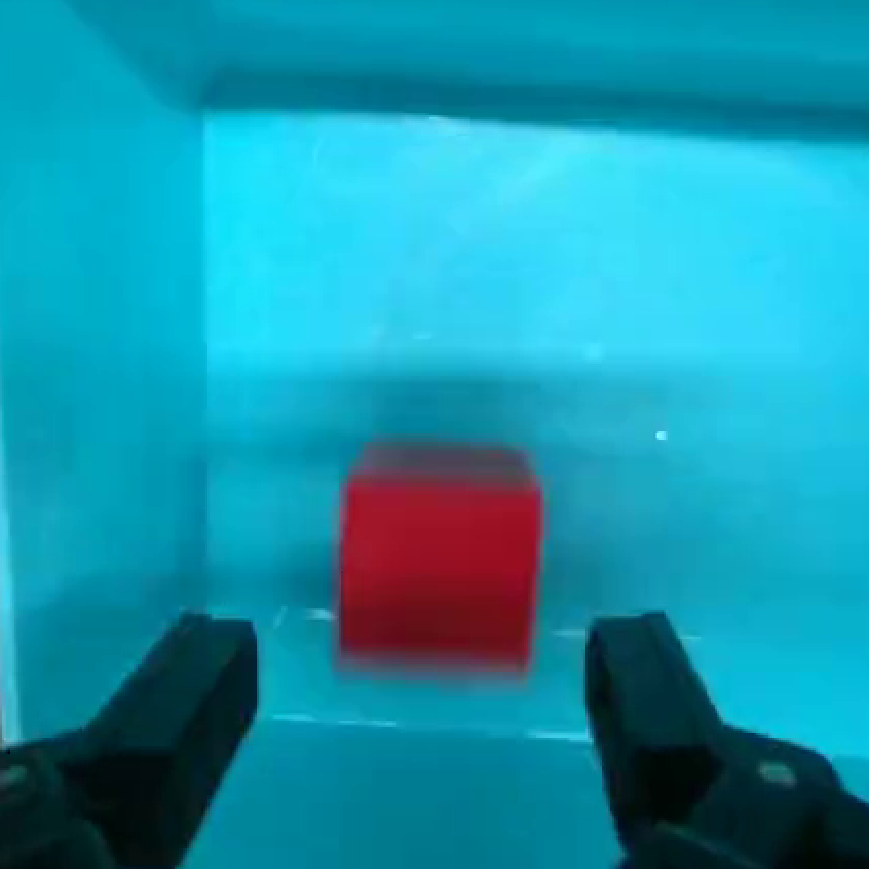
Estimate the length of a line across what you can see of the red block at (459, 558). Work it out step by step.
Physical span ~ 5.5 cm
Edges: (337, 551), (540, 564)
Span in the image = sqrt((540 - 337)**2 + (564 - 551)**2) = 203 px
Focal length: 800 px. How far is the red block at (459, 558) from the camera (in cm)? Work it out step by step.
Depth = focal length * physical span / span in the image = 800 * 5.5 / 203 = 21.7 cm
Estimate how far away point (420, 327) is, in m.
0.253
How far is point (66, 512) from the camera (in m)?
0.188
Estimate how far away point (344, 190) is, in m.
0.245
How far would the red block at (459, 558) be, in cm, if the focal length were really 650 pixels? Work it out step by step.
Depth = focal length * physical span / span in the image = 650 * 5.5 / 203 = 17.6 cm
